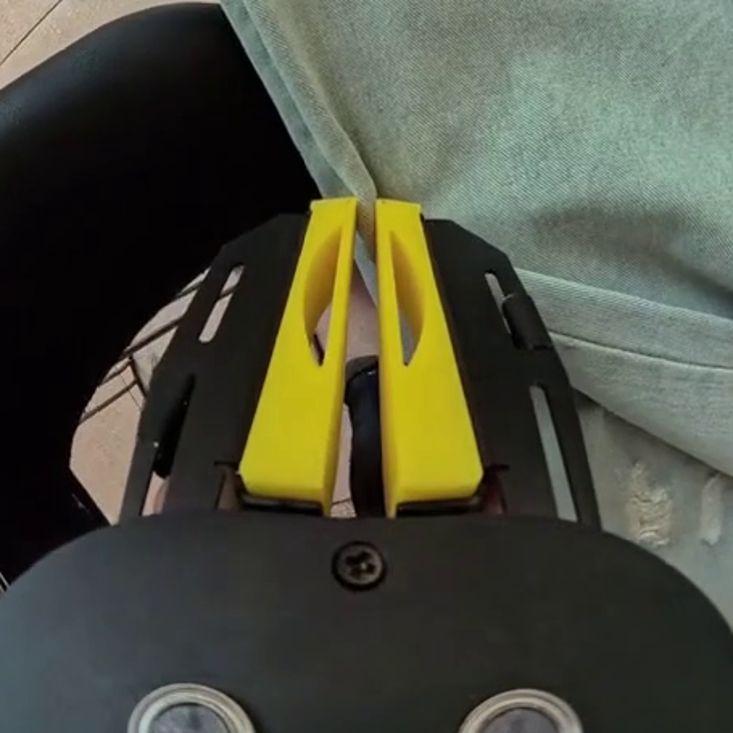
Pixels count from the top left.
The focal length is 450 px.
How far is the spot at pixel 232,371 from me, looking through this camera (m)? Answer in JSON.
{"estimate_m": 0.079}
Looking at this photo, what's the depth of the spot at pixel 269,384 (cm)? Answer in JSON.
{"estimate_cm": 7.8}
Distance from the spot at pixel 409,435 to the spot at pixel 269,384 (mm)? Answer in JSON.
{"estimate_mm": 25}
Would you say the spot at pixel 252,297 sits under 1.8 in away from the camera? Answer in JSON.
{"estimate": false}
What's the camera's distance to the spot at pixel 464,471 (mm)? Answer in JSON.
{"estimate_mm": 70}
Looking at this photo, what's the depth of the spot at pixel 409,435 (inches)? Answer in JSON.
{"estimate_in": 2.9}
